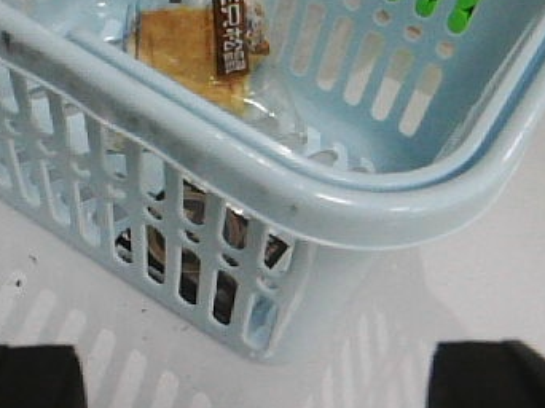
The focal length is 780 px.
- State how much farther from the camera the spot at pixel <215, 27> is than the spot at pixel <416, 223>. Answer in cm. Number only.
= 20.7
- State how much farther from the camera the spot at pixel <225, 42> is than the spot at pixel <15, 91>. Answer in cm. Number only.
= 12.0
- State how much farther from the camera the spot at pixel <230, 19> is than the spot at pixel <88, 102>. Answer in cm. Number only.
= 19.1
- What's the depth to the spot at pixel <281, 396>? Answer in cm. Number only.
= 38.9
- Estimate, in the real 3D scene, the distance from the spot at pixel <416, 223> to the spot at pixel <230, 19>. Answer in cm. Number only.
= 24.2
